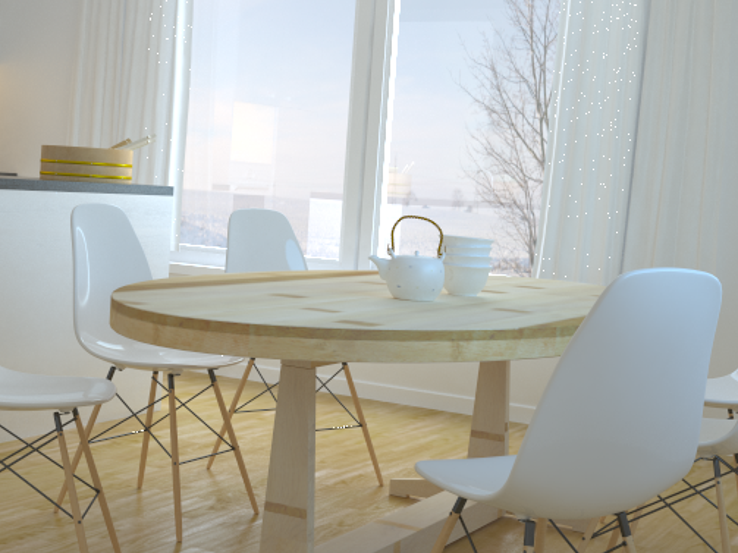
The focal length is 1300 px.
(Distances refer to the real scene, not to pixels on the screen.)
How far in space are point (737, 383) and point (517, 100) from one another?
87.1 inches

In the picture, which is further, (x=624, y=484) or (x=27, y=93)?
(x=27, y=93)

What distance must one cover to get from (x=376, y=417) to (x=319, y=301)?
270 cm

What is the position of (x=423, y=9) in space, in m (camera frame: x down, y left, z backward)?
(-1.25, -0.25, -6.09)

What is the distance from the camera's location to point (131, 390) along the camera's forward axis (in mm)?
5266

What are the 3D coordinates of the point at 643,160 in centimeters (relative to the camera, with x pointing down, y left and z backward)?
(-48, -113, -547)

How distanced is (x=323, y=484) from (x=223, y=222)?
255cm

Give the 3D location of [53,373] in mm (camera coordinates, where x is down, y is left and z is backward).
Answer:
(365, 1186, -4820)

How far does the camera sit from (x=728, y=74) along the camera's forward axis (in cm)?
533

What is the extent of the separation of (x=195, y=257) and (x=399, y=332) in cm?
420

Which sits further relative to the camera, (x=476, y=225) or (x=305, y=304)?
(x=476, y=225)

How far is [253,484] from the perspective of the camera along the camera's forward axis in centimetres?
427

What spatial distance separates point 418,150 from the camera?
6.12 meters

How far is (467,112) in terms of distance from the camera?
19.7 feet

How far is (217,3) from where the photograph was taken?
6.60m

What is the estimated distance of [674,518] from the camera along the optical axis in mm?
4274

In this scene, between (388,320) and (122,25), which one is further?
(122,25)

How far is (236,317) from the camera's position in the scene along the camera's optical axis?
2.58 metres

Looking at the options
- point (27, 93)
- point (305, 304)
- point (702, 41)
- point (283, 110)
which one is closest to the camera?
point (305, 304)

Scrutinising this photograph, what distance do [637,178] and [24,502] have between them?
2.92m

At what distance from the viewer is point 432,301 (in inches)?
129

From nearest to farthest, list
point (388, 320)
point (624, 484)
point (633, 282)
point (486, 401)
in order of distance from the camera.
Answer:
point (633, 282)
point (624, 484)
point (388, 320)
point (486, 401)

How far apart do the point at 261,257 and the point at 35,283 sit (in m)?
0.85
